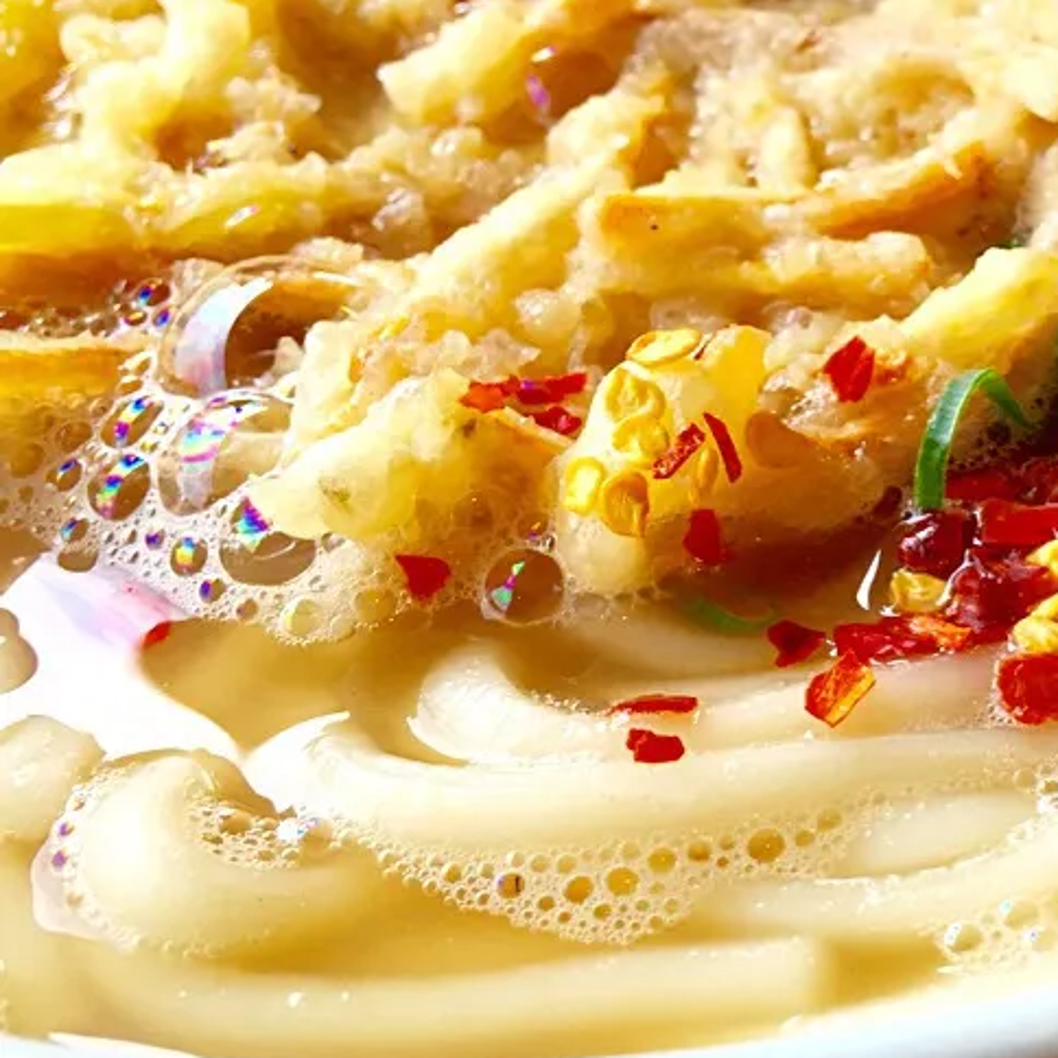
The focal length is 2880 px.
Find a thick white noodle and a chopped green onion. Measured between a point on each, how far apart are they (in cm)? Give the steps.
Thick white noodle: pixel (621, 785), depth ≈ 21.1 cm
Chopped green onion: pixel (947, 429), depth ≈ 23.1 cm
Offset across the image ≈ 3.6 cm
Depth offset = 23.1 - 21.1 = 2.0 cm
Total distance = sqrt(offset across the image^2 + depth offset^2) = sqrt(3.6^2 + 2.0^2) = 4.1 cm
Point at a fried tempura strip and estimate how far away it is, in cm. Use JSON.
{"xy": [569, 5], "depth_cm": 26.1}
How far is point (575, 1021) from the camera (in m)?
0.197
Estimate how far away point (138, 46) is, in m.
0.260
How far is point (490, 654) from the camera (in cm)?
22.6
